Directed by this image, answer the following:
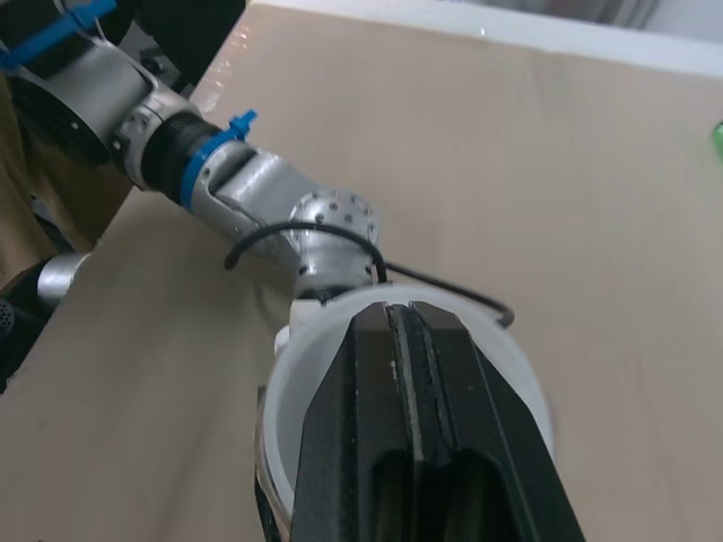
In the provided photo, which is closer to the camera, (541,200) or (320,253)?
(320,253)

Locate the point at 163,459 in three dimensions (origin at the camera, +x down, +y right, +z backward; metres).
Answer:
(0.101, -0.107, -0.237)

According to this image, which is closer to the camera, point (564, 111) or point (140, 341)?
point (140, 341)

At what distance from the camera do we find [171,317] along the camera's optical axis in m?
0.288

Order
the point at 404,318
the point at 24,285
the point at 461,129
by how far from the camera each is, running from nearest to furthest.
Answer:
the point at 404,318
the point at 24,285
the point at 461,129

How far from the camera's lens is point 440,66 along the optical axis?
0.506 meters

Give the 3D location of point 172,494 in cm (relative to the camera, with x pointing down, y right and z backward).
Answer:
(11.5, -9.8, -22.8)

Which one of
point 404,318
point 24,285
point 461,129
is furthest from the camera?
point 461,129

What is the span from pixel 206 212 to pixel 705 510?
34.1cm

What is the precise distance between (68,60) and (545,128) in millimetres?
412

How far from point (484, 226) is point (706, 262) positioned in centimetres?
18.8

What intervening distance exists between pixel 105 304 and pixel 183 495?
0.444ft

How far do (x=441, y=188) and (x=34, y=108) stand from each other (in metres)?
0.297

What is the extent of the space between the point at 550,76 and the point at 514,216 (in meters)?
0.253

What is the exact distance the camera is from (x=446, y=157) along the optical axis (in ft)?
1.344

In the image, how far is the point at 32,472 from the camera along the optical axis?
22.8 centimetres

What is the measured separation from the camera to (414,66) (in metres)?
0.501

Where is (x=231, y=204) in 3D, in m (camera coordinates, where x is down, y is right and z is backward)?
(-0.040, -0.079, -0.268)

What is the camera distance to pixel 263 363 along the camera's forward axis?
27.6cm

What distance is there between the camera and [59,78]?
26.5cm

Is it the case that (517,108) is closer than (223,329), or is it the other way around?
(223,329)

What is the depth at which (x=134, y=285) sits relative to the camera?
299mm

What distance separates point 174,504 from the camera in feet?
0.739
